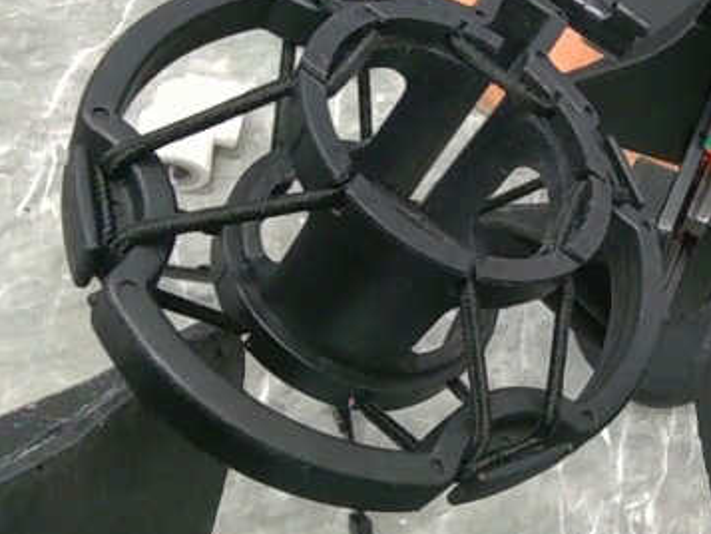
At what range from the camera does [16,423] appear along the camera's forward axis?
0.335 ft

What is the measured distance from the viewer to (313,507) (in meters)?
0.422

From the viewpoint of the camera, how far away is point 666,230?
0.717 feet

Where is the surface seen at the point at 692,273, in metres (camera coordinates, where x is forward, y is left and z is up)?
(0.254, -0.104, -0.002)

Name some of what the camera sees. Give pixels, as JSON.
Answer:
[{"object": "black shock mount", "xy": [361, 250]}]

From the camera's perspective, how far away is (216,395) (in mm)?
117

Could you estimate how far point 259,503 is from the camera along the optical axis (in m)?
0.417

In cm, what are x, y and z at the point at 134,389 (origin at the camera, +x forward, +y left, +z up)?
(11.3, 2.7, -1.5)

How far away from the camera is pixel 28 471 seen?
0.088 metres

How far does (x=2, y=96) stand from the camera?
46.1 centimetres

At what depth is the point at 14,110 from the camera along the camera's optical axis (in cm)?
46.0

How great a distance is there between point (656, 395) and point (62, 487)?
43.5 centimetres
